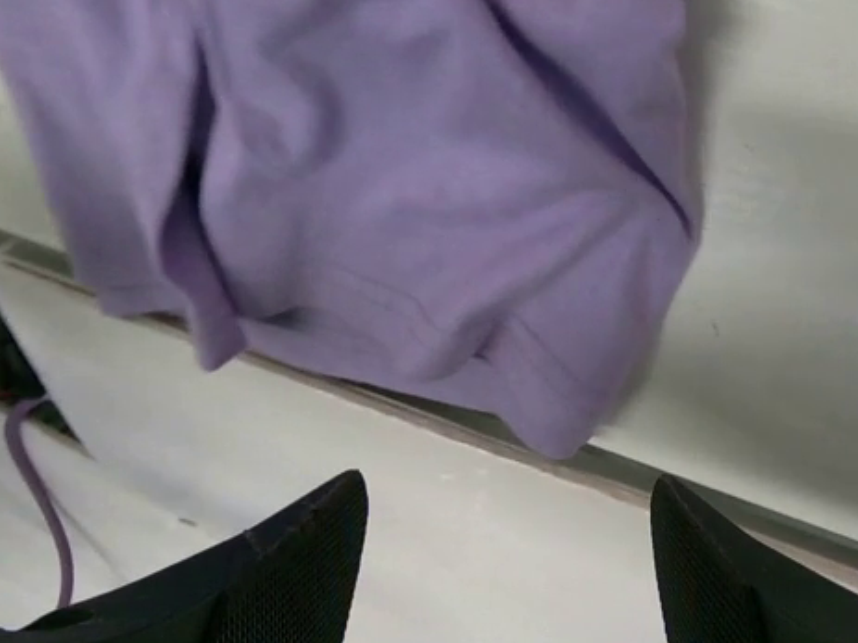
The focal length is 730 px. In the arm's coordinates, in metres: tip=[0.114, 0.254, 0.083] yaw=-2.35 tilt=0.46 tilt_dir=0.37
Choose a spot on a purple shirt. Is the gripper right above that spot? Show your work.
Purple shirt: pixel (397, 173)
Where the gripper would land: (618, 322)
Error right in the picture ≈ -0.066 m
Error up in the picture ≈ 0.030 m
Picture right, in the arm's axes = (cos(yaw), sin(yaw)) = (cos(-2.35), sin(-2.35)) = (-0.703, -0.711)
Picture up, in the arm's axes = (-sin(yaw), cos(yaw)) = (0.711, -0.703)
Move = error right × picture right + error up × picture up = -0.066 × (-0.703, -0.711) + 0.030 × (0.711, -0.703) = (0.068, 0.026) m
New position = tip + move = (0.114, 0.254) + (0.068, 0.026) = (0.182, 0.280) m
Length of the move = √(0.068² + 0.026²) = 0.073 m
Lined up (within 0.02 m)? 0.073 ≥ 0.02, so no
